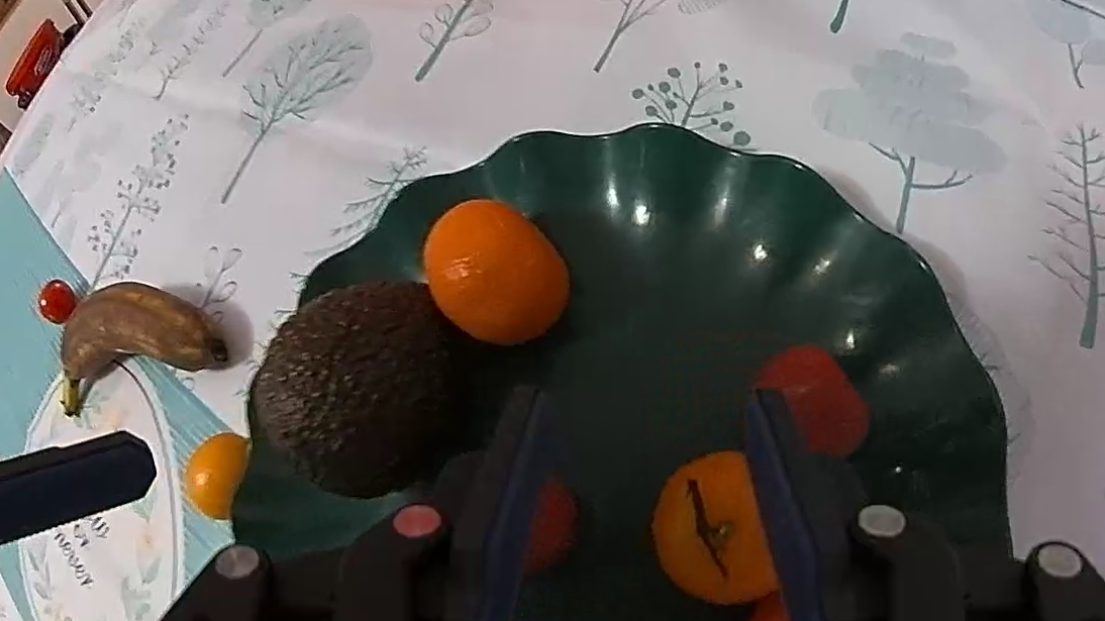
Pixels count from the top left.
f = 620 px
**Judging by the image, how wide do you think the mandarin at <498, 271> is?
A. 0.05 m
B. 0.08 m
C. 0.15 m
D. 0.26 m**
A

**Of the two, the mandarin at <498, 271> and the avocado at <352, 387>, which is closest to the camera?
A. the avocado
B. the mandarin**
A

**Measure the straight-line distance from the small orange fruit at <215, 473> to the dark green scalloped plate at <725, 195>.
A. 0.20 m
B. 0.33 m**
A

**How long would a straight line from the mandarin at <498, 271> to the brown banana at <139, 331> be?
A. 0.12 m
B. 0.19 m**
B

